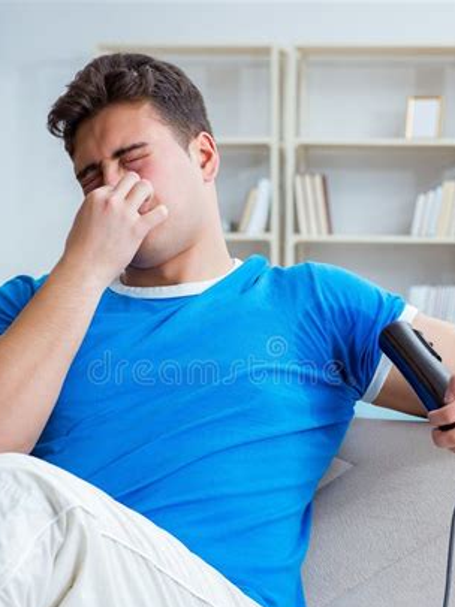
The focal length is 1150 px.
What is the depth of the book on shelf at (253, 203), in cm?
499.2
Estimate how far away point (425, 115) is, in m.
5.00
